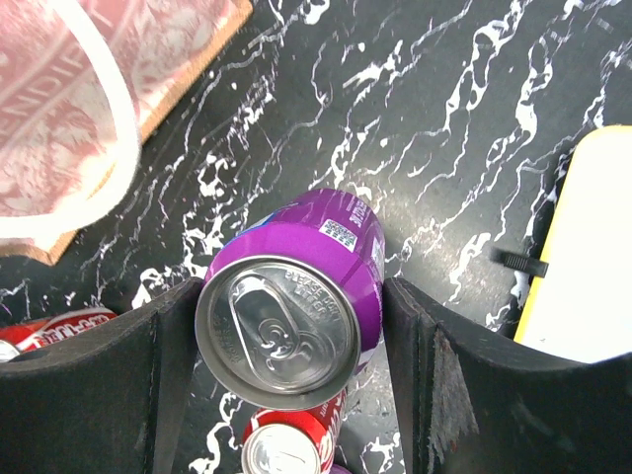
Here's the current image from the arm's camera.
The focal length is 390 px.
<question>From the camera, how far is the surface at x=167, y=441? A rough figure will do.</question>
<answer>10 cm.</answer>
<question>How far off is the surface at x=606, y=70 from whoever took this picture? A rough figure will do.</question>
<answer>32 cm.</answer>
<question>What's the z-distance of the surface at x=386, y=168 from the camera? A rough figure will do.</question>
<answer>35 cm.</answer>
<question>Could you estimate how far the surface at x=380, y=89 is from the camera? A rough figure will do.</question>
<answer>35 cm.</answer>
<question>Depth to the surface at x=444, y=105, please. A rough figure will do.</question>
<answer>34 cm.</answer>
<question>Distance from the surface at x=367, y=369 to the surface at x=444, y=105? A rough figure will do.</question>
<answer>25 cm.</answer>
